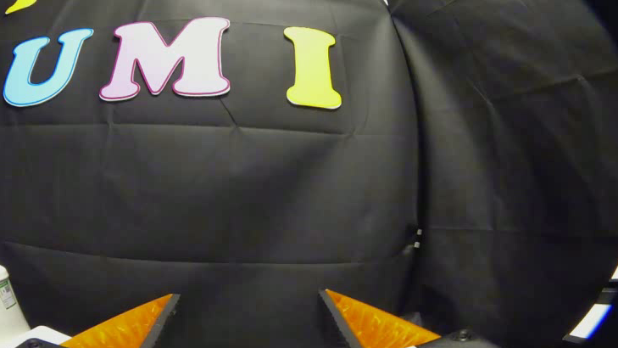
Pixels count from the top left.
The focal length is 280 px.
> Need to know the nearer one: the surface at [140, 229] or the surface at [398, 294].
surface at [140, 229]
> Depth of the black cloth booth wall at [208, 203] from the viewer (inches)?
24
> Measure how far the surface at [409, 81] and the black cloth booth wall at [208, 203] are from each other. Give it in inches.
30
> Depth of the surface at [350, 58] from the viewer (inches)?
32
